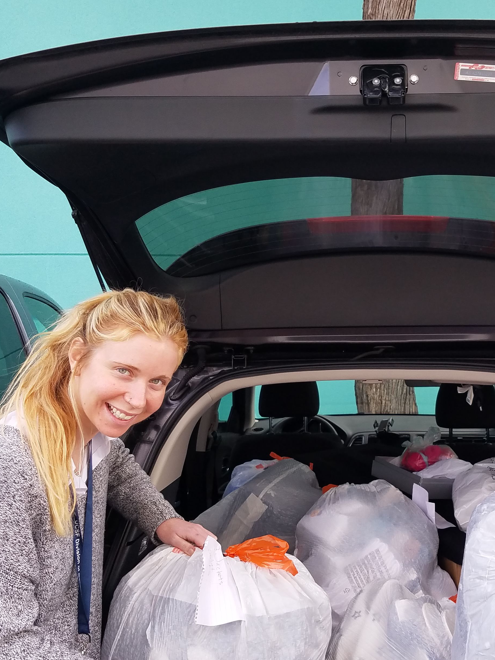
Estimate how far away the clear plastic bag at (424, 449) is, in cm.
260.0
